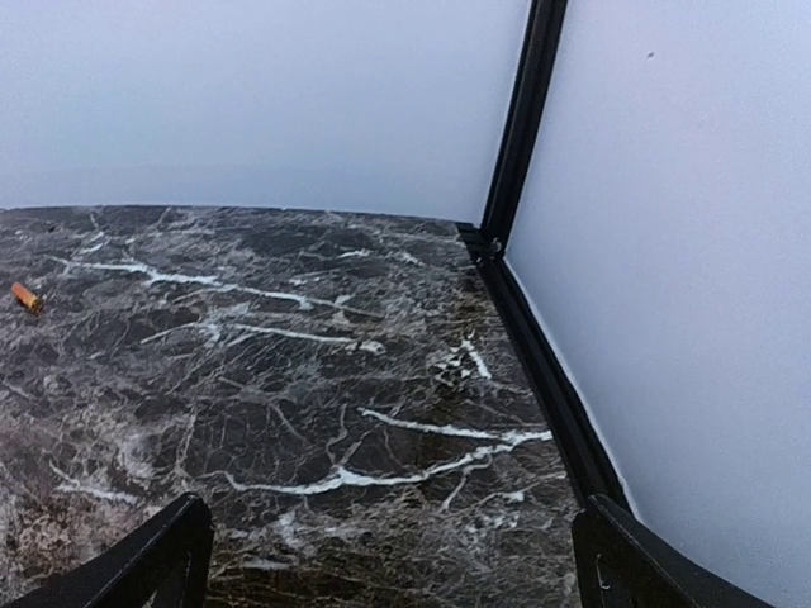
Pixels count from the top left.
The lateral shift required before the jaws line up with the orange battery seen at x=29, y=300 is 28.8 centimeters left.
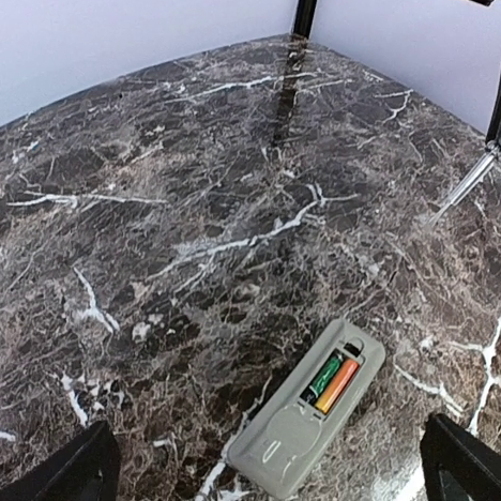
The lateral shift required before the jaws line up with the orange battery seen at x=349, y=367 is 5.5 centimeters right.
